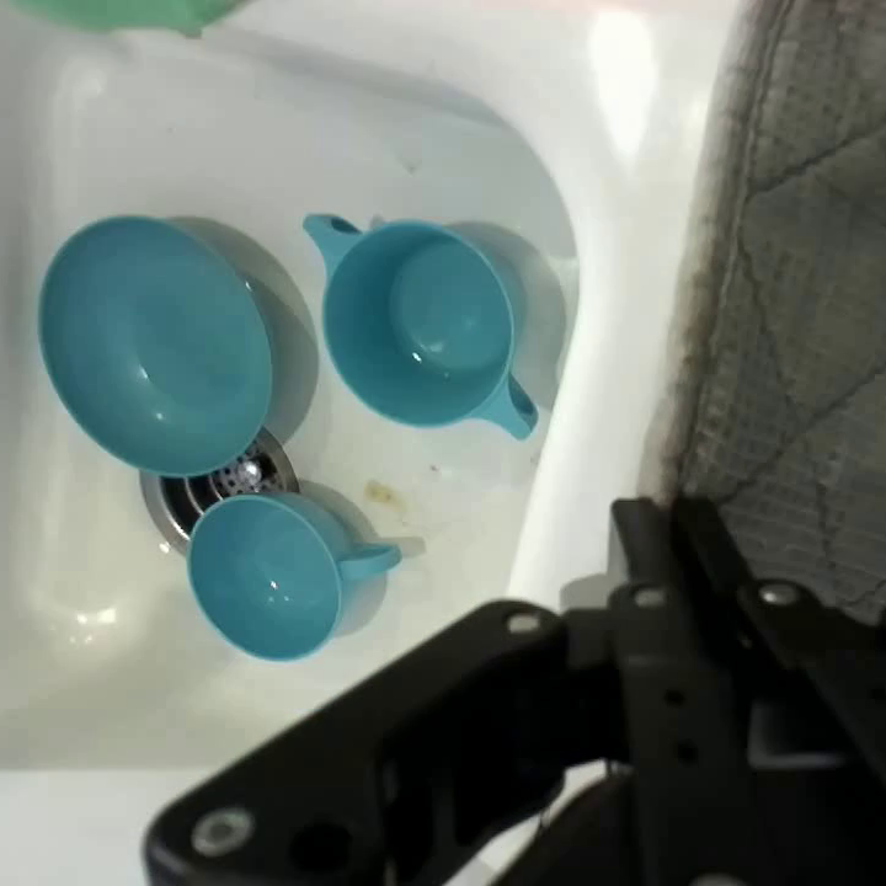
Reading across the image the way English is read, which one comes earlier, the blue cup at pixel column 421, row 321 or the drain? the drain
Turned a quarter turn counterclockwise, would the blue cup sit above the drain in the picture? yes
